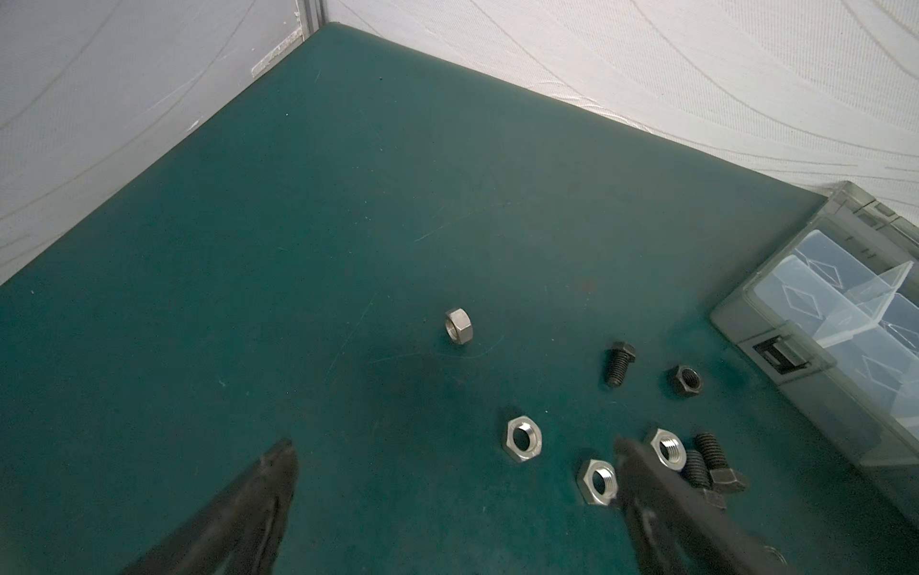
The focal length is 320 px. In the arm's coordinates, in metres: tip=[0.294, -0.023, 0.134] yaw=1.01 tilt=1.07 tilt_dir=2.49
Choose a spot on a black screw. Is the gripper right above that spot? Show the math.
Black screw: pixel (620, 352)
Going straight down, the gripper lands at: (417, 489)
Gap right in the picture ≈ 0.155 m
Gap up in the picture ≈ 0.087 m
Picture right, in the arm's axes = (cos(yaw), sin(yaw)) = (cos(1.01), sin(1.01)) = (0.532, 0.847)
Picture up, in the arm's axes = (-sin(yaw), cos(yaw)) = (-0.847, 0.532)
Move = gap right × picture right + gap up × picture up = 0.155 × (0.532, 0.847) + 0.087 × (-0.847, 0.532) = (0.009, 0.178) m
Goal = tip + move = (0.294, -0.023) + (0.009, 0.178) = (0.303, 0.155) m
Length of the move = √(0.009² + 0.178²) = 0.178 m
Lined up (within 0.02 m)? 0.178 ≥ 0.02, so no
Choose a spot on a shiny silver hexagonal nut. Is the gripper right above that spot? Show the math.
Shiny silver hexagonal nut: pixel (524, 424)
Going straight down, the gripper lands at: (417, 489)
Gap right in the picture ≈ 0.070 m
Gap up in the picture ≈ 0.036 m
Picture right, in the arm's axes = (cos(yaw), sin(yaw)) = (cos(1.01), sin(1.01)) = (0.532, 0.847)
Picture up, in the arm's axes = (-sin(yaw), cos(yaw)) = (-0.847, 0.532)
Move = gap right × picture right + gap up × picture up = 0.070 × (0.532, 0.847) + 0.036 × (-0.847, 0.532) = (0.007, 0.078) m
Goal = tip + move = (0.294, -0.023) + (0.007, 0.078) = (0.301, 0.055) m
Length of the move = √(0.007² + 0.078²) = 0.078 m
Lined up (within 0.02 m)? 0.078 ≥ 0.02, so no
